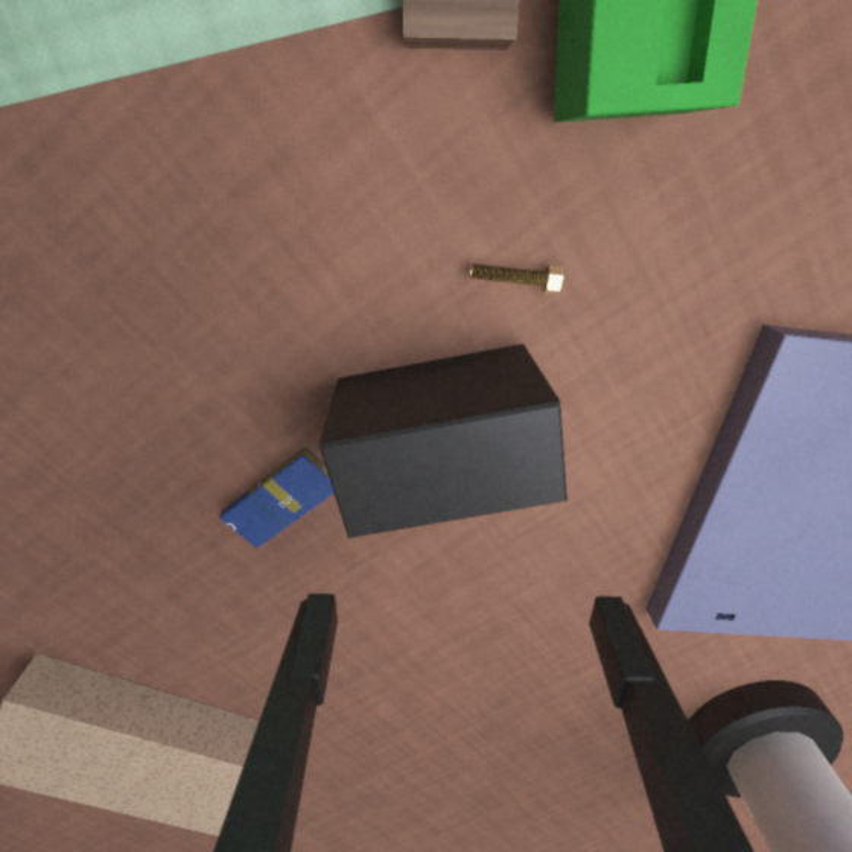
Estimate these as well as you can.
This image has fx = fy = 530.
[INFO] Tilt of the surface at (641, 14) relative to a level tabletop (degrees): 0
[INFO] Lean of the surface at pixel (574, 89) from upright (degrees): 0
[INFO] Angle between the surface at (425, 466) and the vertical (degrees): 90
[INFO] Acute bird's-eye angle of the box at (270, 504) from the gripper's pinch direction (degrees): 38
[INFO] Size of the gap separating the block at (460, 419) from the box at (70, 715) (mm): 194
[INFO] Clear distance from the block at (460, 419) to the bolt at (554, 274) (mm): 22
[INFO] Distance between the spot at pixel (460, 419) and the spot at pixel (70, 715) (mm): 266
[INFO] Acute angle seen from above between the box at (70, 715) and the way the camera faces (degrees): 56
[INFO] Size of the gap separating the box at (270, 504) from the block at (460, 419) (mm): 15
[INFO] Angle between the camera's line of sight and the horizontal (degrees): 63
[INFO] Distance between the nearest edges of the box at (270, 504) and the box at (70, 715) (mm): 128
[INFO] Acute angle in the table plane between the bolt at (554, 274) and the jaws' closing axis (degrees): 6
